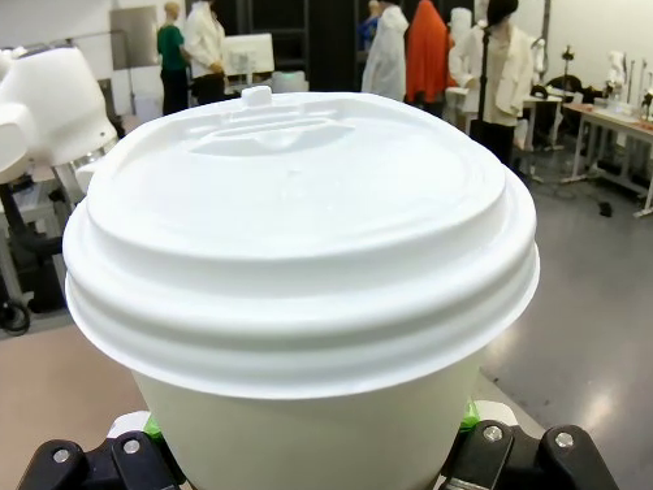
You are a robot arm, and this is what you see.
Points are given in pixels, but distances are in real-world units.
How far do you reckon the spot at pixel (x=353, y=1) is from the spot at pixel (x=293, y=29)? 1.06m
Distance from the spot at pixel (x=558, y=378) to the spot at pixel (x=613, y=433)? 0.40m
Can you measure the spot at pixel (x=26, y=285) to the spot at pixel (x=558, y=65)? 7.17m
i need the depth for the spot at pixel (x=293, y=29) 6.30m
Of the spot at pixel (x=558, y=378) and the spot at pixel (x=353, y=1), which sits deeper in the scene? the spot at pixel (x=353, y=1)
At what distance from the camera does the spot at pixel (x=13, y=426) appear? 0.61m
